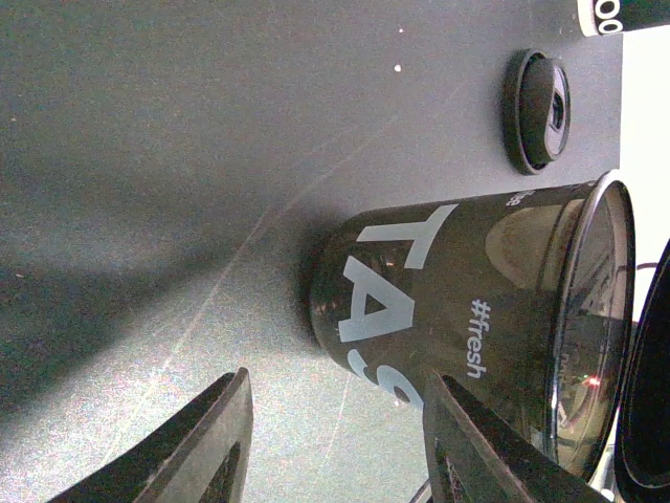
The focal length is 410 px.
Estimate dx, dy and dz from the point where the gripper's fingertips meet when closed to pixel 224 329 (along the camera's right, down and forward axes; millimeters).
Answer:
(-36, -9, 37)

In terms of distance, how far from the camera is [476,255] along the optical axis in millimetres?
101

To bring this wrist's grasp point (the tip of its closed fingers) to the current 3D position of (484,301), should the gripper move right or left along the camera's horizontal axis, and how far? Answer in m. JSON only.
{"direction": "right", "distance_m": 0.034}

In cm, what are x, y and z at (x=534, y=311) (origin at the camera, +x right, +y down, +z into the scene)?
(4.2, 1.2, 8.6)

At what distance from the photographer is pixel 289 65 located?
0.470 feet

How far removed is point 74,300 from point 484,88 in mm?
244

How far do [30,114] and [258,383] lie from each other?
0.332 feet

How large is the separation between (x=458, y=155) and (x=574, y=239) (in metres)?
0.156

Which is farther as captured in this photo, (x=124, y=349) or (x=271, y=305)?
(x=271, y=305)

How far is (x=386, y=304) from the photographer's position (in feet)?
0.389

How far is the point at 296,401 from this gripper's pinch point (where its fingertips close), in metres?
0.068

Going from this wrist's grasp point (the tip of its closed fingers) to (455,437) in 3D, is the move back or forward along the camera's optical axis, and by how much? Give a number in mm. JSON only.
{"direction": "back", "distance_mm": 24}

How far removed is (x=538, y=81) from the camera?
0.889 ft

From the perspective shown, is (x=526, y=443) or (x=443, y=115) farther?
(x=443, y=115)

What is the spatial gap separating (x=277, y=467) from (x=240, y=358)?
49mm

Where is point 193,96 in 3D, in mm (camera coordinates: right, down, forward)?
(-42, -46, 119)

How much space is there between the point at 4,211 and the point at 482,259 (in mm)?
110

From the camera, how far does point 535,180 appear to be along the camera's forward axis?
32.4 centimetres

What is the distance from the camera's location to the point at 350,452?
0.183m

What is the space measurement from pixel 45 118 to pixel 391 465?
20.3 cm

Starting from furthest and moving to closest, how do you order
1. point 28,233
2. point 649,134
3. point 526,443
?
point 649,134 → point 28,233 → point 526,443

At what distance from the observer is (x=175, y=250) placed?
0.119m

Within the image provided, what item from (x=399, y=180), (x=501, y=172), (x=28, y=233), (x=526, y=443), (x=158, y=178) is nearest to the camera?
(x=526, y=443)

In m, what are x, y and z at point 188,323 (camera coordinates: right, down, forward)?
(-0.044, 0.021, 0.123)

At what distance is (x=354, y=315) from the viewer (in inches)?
5.08

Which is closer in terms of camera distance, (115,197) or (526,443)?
(526,443)

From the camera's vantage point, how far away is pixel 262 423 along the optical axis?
0.481 ft
